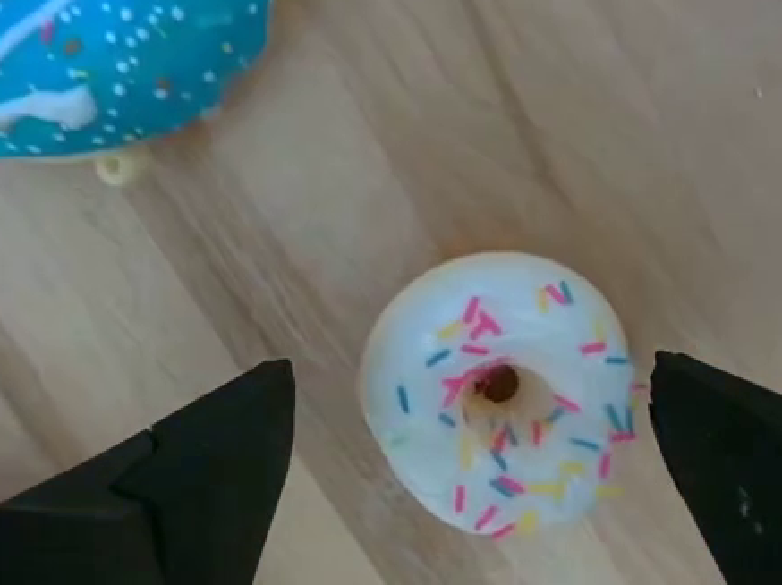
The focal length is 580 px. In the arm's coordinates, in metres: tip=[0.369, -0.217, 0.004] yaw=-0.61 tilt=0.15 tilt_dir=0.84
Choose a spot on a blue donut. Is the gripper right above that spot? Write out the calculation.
Blue donut: at (51, 31)
Where the gripper would land: (468, 369)
Gap right in the image ≈ -0.058 m
Gap up in the image ≈ 0.056 m
Image right, in the arm's axes = (cos(yaw), sin(yaw)) = (cos(-0.61), sin(-0.61)) = (0.820, -0.573)
Image up, in the arm's axes = (-sin(yaw), cos(yaw)) = (0.573, 0.820)
Move = gap right · image right + gap up · image up = -0.058 · (0.820, -0.573) + 0.056 · (0.573, 0.820) = (-0.015, 0.079) m
Target = tip + move = (0.369, -0.217) + (-0.015, 0.079) = (0.354, -0.138) m
Length of the move = √((-0.015)² + 0.079²) = 0.080 m
Lined up (within 0.02 m)? 0.080 ≥ 0.02, so no
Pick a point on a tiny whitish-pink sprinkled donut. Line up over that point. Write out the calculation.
Tiny whitish-pink sprinkled donut: at (498, 396)
Where the gripper would land: (468, 369)
Gap right in the image ≈ 0.006 m
Gap up in the image ≈ -0.007 m
Image right, in the arm's axes = (cos(yaw), sin(yaw)) = (cos(-0.61), sin(-0.61)) = (0.820, -0.573)
Image up, in the arm's axes = (-sin(yaw), cos(yaw)) = (0.573, 0.820)
Move = gap right · image right + gap up · image up = 0.006 · (0.820, -0.573) + (-0.007) · (0.573, 0.820) = (0.001, -0.009) m
Target = tip + move = (0.369, -0.217) + (0.001, -0.009) = (0.370, -0.226) m
Length of the move = √(0.001² + (-0.009)²) = 0.009 m
Lined up already (within 0.02 m)? 0.009 < 0.02, so yes
